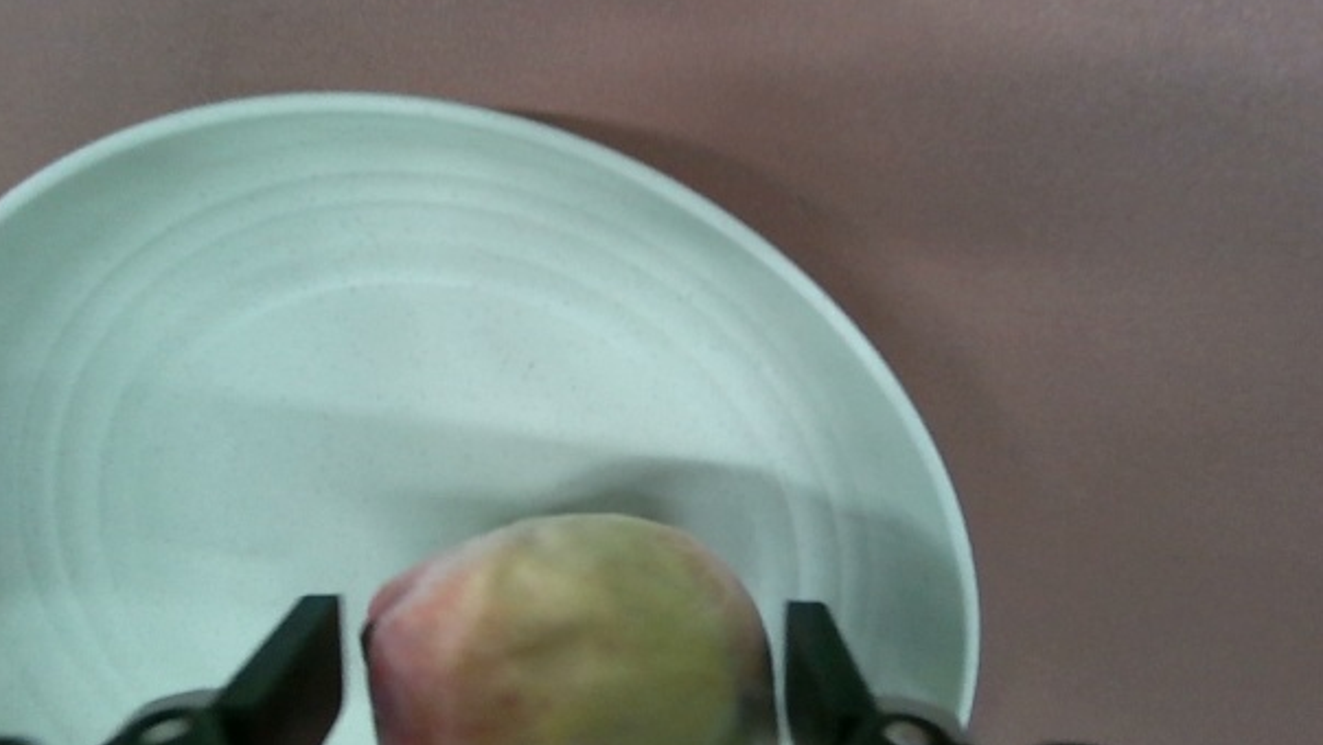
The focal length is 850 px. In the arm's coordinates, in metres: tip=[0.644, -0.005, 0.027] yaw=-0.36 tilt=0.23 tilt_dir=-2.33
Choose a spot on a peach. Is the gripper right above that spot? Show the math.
Peach: at (572, 678)
Going straight down, the gripper lands at: (571, 627)
Error right in the picture ≈ 0.004 m
Error up in the picture ≈ 0.012 m (measured parallel to the ground, though from here the point appears below the landing spot)
Picture right, in the arm's axes = (cos(yaw), sin(yaw)) = (cos(-0.36), sin(-0.36)) = (0.936, -0.352)
Picture up, in the arm's axes = (-sin(yaw), cos(yaw)) = (0.352, 0.936)
Move = error right × picture right + error up × picture up = 0.004 × (0.936, -0.352) + 0.012 × (0.352, 0.936) = (0.008, 0.010) m
Goal = tip + move = (0.644, -0.005) + (0.008, 0.010) = (0.652, 0.005) m
Distance to move = √(0.008² + 0.010²) = 0.013 m
Lined up (within 0.02 m)? 0.013 < 0.02, so yes
